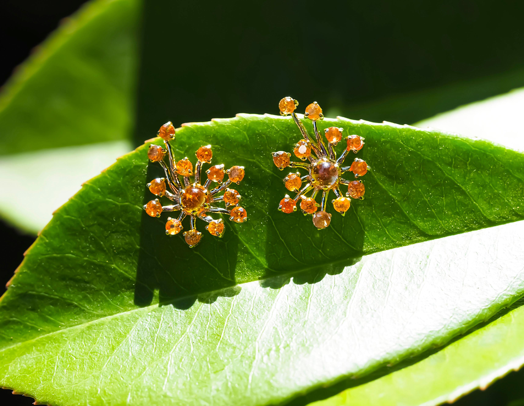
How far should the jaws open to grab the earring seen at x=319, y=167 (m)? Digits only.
0.013

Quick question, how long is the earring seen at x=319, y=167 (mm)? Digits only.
21

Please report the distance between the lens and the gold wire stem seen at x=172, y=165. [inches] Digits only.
3.4

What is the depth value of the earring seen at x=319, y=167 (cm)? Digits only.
8.5

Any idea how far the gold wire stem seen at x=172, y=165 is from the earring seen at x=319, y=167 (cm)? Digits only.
2.4

